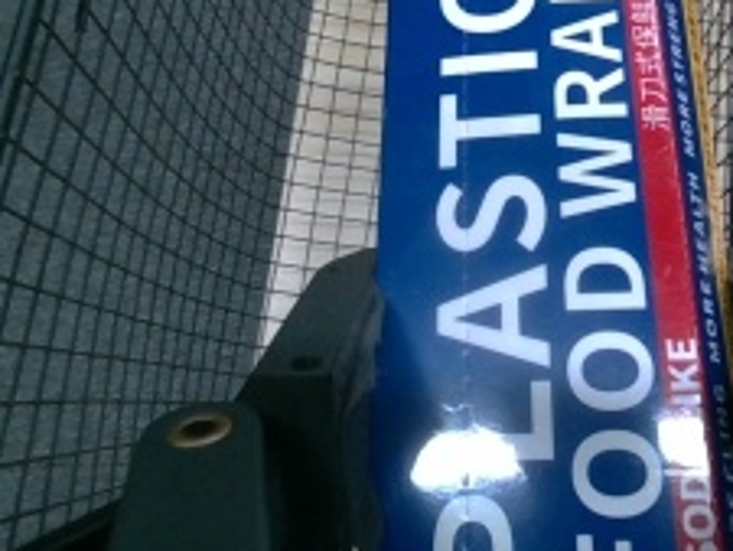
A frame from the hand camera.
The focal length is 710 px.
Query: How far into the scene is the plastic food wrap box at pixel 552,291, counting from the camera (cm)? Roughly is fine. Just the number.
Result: 9
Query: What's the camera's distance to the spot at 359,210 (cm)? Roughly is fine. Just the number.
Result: 37
